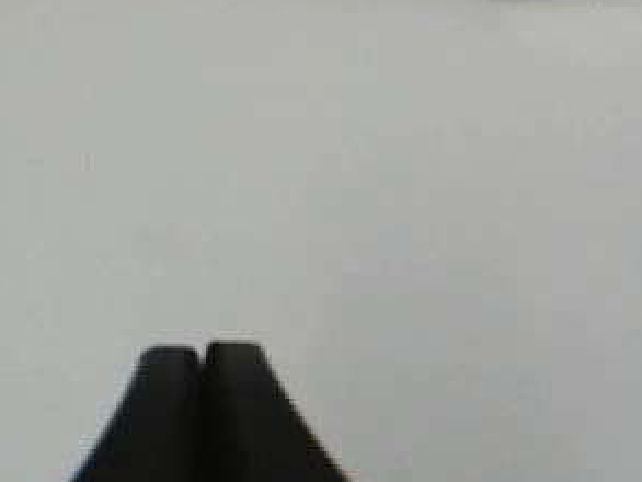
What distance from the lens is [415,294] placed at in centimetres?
42.9

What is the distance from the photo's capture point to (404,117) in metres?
0.485

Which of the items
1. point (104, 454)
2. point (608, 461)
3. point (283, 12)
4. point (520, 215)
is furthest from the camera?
point (283, 12)

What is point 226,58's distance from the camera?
1.673ft

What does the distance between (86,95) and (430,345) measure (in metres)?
0.201

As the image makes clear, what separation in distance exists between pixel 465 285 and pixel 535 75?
0.121 meters

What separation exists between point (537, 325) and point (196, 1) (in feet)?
0.778

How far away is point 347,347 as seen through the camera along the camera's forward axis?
415mm

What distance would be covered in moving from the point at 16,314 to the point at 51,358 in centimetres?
2.7

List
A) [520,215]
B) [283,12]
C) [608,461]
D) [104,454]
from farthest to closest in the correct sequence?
1. [283,12]
2. [520,215]
3. [608,461]
4. [104,454]

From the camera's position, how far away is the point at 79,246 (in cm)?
44.4

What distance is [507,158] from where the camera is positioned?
469 millimetres

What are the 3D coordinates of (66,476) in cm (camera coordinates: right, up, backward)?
(-9.0, -8.3, -38.4)

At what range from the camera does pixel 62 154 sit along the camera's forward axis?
0.475 meters

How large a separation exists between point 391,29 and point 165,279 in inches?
6.84

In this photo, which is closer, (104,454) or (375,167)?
(104,454)

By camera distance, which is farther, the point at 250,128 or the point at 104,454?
the point at 250,128

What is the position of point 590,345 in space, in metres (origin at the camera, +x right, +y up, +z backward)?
(0.097, -0.037, -0.416)

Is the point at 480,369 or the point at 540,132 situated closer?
the point at 480,369

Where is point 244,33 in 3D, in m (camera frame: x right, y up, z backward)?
(-0.037, 0.101, -0.520)

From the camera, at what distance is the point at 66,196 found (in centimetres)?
46.0

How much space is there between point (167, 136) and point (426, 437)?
177mm

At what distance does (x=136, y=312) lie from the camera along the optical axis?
1.394 ft
